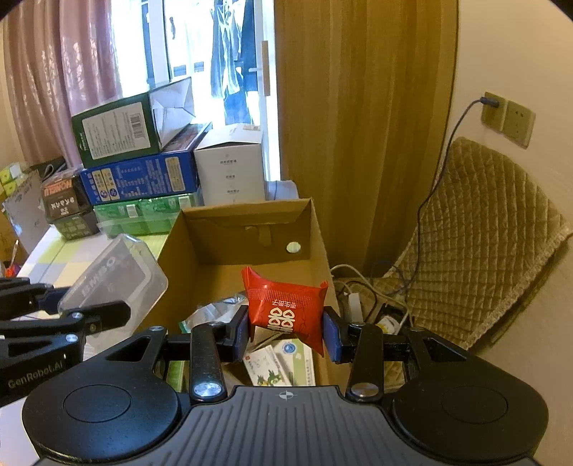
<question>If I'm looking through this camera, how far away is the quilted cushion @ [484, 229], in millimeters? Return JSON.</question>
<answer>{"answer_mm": 474}</answer>
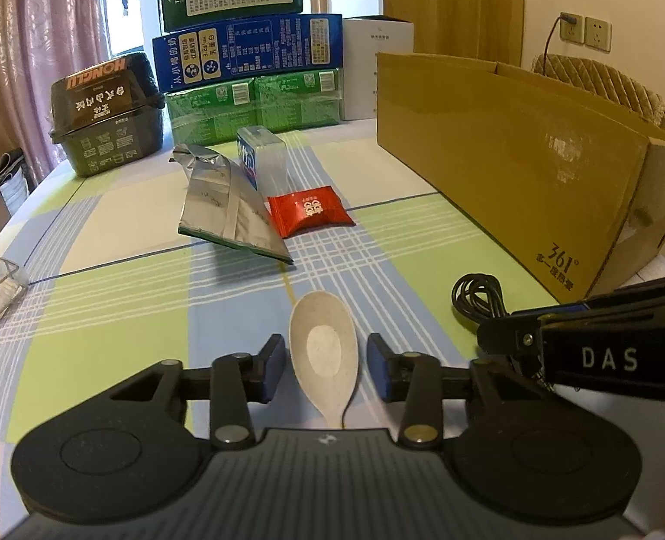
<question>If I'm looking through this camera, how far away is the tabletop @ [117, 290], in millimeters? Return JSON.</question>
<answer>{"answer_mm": 206}</answer>
